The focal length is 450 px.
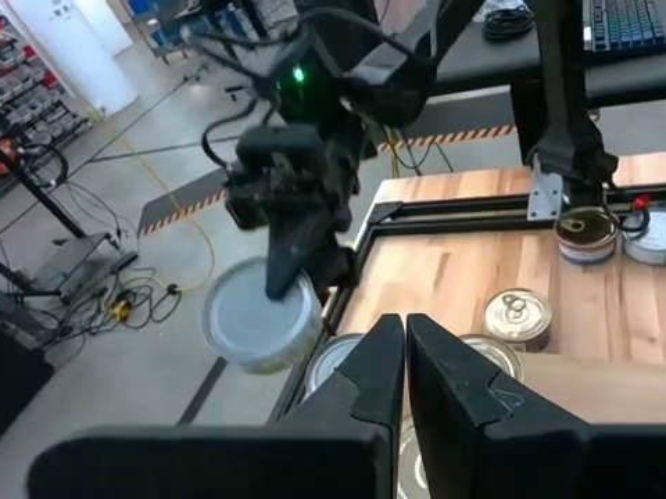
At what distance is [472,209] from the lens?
80.6 cm

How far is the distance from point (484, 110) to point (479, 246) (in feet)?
7.30

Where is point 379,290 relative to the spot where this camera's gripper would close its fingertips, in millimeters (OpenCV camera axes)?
(63, 50, 654)

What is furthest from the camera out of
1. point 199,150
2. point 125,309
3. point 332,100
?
point 199,150

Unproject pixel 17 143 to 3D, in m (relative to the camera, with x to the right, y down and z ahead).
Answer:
(-1.825, -0.616, 2.715)

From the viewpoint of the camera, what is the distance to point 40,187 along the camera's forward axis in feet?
9.58

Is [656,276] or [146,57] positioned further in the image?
[146,57]

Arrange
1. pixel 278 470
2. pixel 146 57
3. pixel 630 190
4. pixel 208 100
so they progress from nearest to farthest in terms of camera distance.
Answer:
pixel 278 470, pixel 630 190, pixel 208 100, pixel 146 57

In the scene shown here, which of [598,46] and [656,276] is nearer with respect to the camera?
[656,276]

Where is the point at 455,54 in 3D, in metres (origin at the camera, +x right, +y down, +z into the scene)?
(0.277, -0.439, 0.995)

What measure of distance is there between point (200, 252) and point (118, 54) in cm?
461.3

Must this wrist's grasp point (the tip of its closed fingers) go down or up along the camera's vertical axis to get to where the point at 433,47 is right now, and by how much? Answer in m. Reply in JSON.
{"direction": "up", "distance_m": 0.211}

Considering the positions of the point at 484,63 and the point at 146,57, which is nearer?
the point at 484,63

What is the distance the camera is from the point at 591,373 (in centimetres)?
37.1

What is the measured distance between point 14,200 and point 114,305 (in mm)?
2776

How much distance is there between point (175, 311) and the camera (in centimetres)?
243.0

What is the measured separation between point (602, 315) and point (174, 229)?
2951 mm

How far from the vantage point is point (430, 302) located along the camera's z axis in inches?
27.46

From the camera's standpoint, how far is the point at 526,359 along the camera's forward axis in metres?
0.40

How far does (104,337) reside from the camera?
249.2 centimetres

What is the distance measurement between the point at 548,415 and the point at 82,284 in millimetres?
3359

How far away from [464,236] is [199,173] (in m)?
3.19

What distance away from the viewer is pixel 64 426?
2094 mm

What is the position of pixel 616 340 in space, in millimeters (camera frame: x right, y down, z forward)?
(352, 113, 529)

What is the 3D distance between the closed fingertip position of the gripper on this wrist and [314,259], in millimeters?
242

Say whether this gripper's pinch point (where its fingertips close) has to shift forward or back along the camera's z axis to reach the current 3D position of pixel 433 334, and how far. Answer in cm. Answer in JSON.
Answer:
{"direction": "back", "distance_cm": 1.9}

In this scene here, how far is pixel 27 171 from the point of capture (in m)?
2.87
